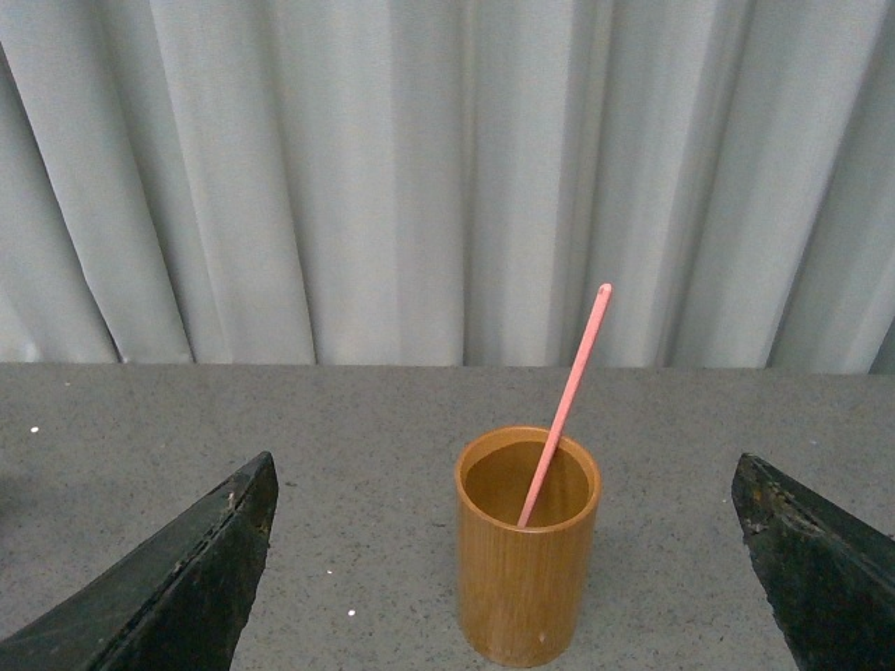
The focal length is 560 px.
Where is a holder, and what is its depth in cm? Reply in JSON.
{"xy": [527, 547], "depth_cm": 28.2}
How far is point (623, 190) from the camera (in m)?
0.58
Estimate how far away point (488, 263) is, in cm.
61.6
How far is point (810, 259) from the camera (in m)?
0.61
